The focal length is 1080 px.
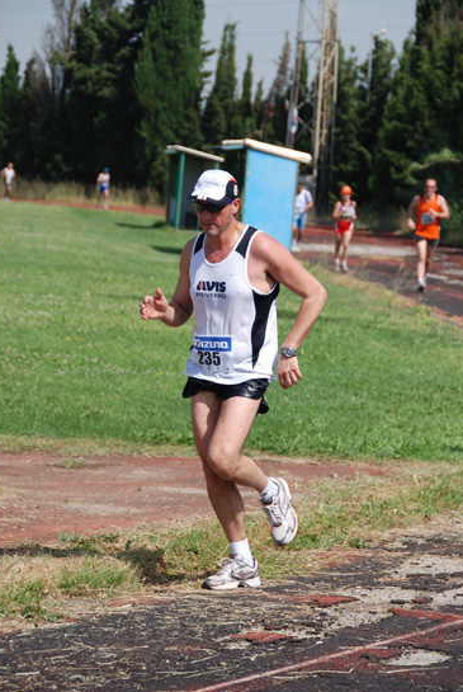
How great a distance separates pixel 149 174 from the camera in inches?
2483

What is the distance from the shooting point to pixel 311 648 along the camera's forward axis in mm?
4283

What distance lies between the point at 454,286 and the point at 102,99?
43946mm

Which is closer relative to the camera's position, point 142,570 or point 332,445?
point 142,570

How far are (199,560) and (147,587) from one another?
56 cm

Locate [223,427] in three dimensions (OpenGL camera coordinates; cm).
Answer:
(-4, -39, -521)

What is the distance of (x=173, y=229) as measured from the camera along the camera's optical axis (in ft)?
130

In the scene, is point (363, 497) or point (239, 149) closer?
point (363, 497)

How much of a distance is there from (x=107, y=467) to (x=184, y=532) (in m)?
2.25

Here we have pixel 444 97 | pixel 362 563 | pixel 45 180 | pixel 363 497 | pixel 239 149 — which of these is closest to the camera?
pixel 362 563

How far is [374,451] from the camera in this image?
9.21 meters

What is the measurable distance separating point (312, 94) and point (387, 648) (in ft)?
179

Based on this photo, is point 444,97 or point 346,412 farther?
point 444,97

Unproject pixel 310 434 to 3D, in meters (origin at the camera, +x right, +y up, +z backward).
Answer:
(0.70, -0.79, -9.65)

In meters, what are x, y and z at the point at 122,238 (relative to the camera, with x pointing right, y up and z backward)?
(-3.53, 3.49, -34.97)

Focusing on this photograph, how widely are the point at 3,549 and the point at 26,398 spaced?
4.88 meters

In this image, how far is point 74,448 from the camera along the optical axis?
8.90 m

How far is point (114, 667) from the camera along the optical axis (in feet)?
13.1

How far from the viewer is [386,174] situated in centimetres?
5137

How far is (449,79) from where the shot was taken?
45.4m

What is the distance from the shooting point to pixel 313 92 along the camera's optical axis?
57.1m

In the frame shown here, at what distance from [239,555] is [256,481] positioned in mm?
376

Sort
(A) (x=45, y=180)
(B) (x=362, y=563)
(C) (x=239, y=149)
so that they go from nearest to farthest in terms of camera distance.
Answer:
(B) (x=362, y=563), (C) (x=239, y=149), (A) (x=45, y=180)
